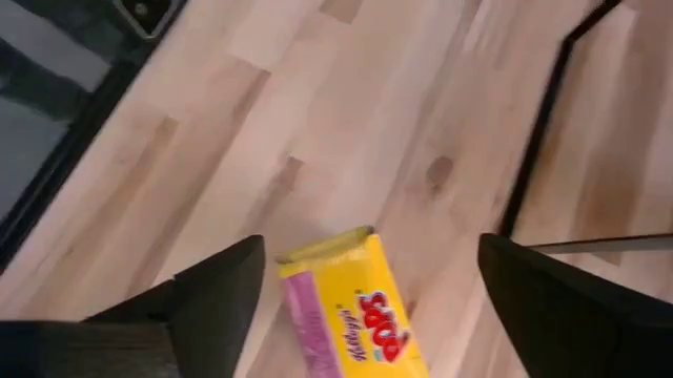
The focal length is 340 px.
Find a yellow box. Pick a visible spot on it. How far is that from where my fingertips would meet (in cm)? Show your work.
Where the fingertips would meet: at (376, 247), depth ≈ 10.9 cm
Yellow box: at (344, 302), depth ≈ 12.2 cm
Forward = object depth − fingertip depth = 12.2 − 10.9 = 1.3 cm
Right of the fingertips ≈ -1.0 cm
Down from the fingertips ≈ 2.2 cm
Total distance = √(forward² + right² + down²) = √(1.3² + (-1.0)² + 2.2²) = 2.7 cm
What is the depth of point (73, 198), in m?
0.249
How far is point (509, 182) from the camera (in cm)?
27.0
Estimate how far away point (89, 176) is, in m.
0.253
